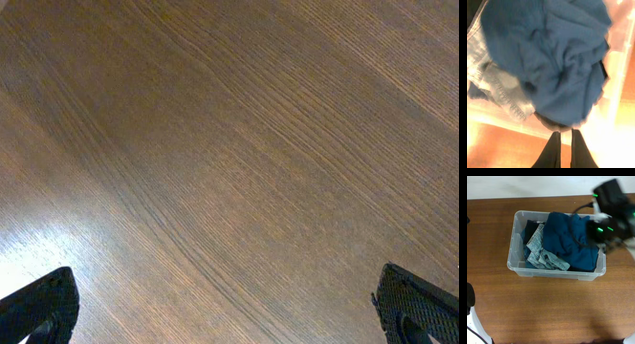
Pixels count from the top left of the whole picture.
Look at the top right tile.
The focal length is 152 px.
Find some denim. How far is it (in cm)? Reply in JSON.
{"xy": [492, 80], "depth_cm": 29.2}
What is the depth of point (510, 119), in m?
0.291
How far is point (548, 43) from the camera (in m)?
0.257
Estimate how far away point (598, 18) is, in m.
0.253
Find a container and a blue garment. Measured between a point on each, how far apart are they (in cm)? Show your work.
Container: pixel (625, 55), depth ≈ 25.7 cm
Blue garment: pixel (558, 60), depth ≈ 26.0 cm
Offset across the image ≈ 11.5 cm
Depth offset = 26.0 - 25.7 = 0.3 cm
Straight-line distance = sqrt(offset across the image^2 + depth offset^2) = sqrt(11.5^2 + 0.3^2) = 11.5 cm
